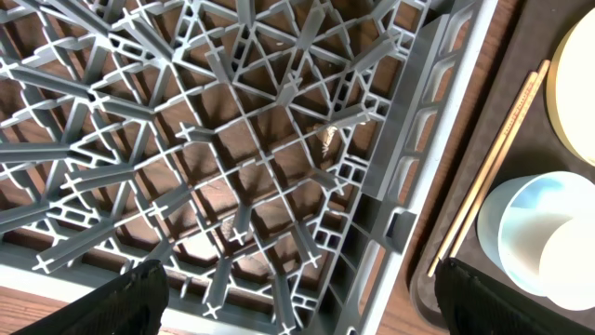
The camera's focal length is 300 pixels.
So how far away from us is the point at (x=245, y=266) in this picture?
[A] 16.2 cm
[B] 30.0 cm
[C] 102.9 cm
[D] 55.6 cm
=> B
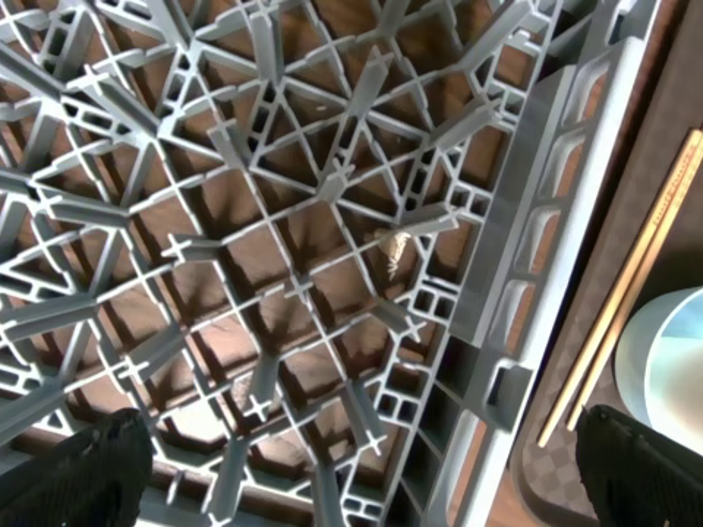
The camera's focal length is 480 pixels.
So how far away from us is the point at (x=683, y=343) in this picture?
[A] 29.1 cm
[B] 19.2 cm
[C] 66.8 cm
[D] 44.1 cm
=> A
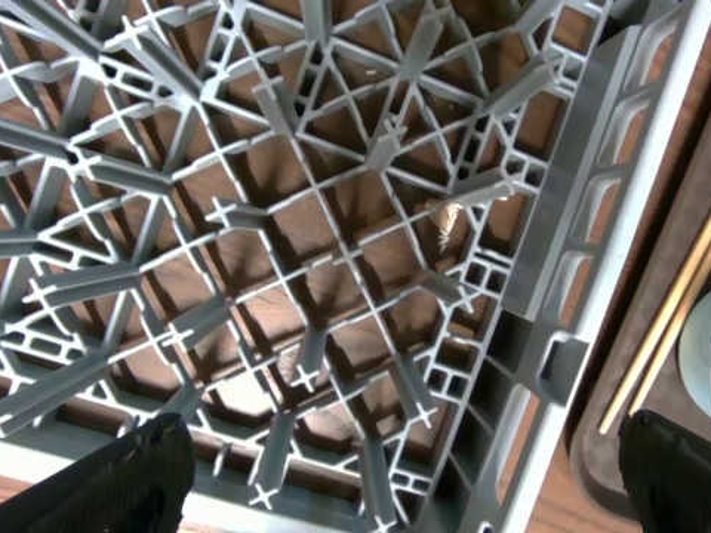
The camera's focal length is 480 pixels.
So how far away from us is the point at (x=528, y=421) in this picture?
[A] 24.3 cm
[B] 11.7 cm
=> A
